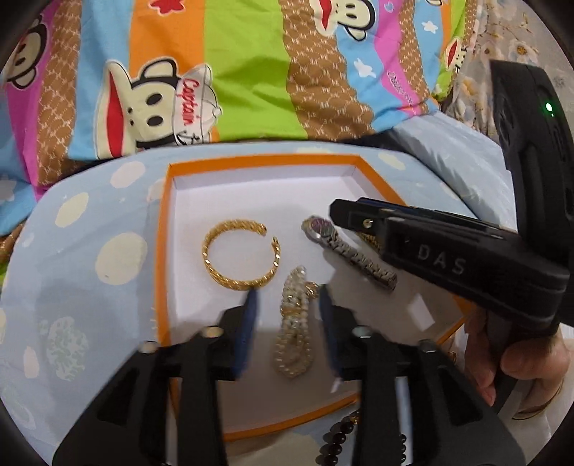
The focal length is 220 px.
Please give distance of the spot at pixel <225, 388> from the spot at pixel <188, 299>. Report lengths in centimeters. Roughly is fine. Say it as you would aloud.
Six centimetres

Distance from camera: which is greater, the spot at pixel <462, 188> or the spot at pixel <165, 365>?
The spot at pixel <462, 188>

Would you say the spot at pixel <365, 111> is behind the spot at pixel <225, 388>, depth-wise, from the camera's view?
Yes

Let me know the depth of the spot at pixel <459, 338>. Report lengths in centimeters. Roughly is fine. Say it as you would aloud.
Thirteen centimetres

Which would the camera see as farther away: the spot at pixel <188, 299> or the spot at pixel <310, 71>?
The spot at pixel <310, 71>

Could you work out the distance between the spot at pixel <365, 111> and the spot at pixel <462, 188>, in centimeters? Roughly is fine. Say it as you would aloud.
Twenty-two centimetres

